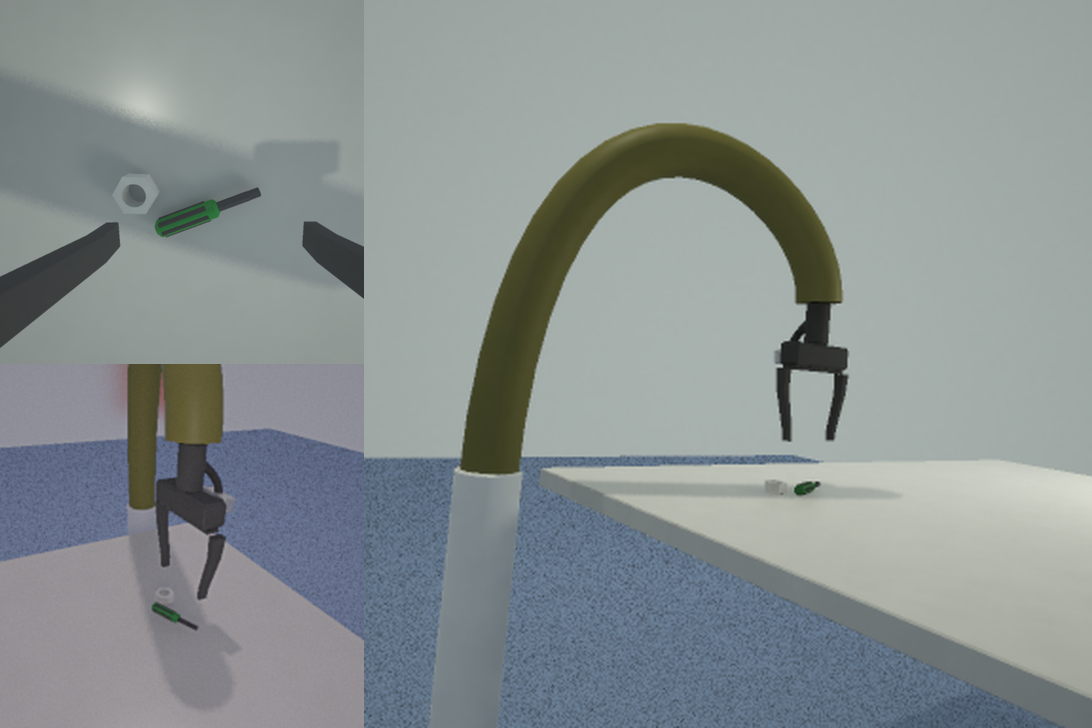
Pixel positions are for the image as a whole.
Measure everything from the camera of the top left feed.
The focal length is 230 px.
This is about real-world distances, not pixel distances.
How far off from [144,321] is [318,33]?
310 mm

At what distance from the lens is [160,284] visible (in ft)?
0.775

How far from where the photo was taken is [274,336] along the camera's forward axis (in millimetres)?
234

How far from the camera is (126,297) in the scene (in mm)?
244

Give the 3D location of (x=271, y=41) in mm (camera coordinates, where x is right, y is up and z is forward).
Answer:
(72, 113, 179)

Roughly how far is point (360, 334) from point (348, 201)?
147mm

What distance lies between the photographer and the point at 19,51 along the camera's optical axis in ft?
0.673

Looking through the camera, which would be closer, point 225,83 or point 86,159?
point 225,83

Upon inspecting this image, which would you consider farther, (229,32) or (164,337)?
(164,337)

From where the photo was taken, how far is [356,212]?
19.8 cm

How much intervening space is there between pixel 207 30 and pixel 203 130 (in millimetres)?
78

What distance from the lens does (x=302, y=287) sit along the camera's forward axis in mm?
220

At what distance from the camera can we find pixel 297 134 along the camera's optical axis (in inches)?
7.52

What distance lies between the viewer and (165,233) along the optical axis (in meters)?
0.204

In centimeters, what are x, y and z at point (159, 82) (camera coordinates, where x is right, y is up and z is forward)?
(-1.9, 8.4, 19.6)

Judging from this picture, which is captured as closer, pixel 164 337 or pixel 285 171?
pixel 285 171

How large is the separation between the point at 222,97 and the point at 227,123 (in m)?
0.022
